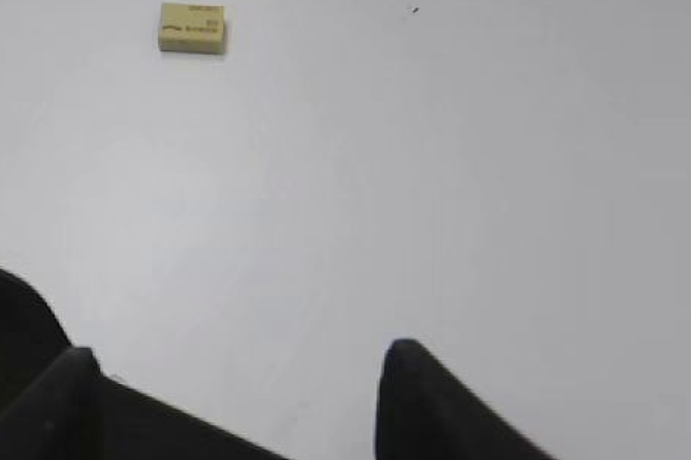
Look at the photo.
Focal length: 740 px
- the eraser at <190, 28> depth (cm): 36.5
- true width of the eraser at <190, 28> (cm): 3.1
